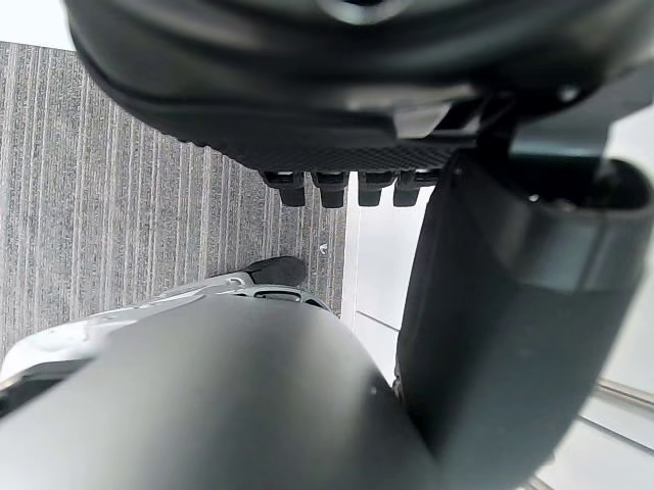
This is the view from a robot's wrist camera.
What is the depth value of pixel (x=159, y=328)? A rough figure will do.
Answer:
10 centimeters
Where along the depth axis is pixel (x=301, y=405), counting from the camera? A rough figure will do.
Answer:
6 centimeters
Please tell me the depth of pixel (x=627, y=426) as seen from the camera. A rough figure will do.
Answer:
14 centimeters
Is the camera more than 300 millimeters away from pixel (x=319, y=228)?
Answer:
Yes
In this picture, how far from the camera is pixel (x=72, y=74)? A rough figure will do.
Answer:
50 centimeters
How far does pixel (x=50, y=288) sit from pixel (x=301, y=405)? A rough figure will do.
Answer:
66 centimeters
